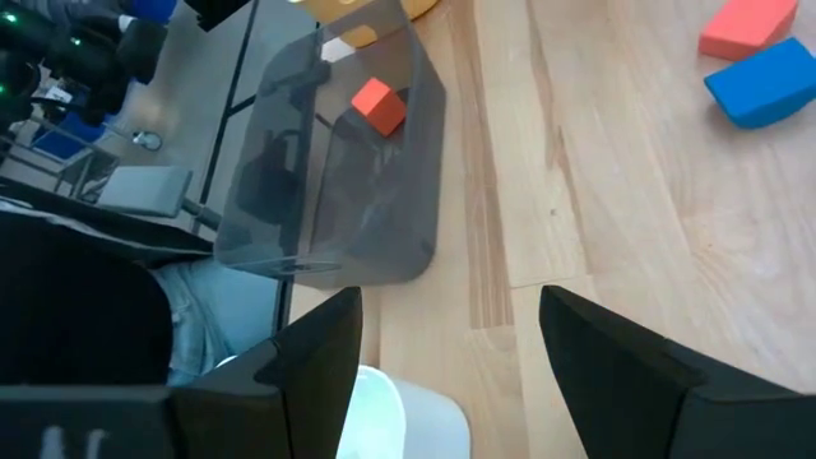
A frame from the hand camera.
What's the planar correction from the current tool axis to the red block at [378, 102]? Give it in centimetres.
left: 3.5 centimetres, up: 3.8 centimetres
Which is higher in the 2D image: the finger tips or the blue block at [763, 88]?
the blue block at [763, 88]
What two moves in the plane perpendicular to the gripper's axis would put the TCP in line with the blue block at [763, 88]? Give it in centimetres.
right: 15.9 centimetres, up: 5.2 centimetres
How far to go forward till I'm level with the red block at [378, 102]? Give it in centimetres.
roughly 24.2 centimetres
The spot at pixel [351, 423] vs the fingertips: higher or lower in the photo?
lower
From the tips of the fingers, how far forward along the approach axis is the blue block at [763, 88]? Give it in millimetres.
roughly 112 millimetres
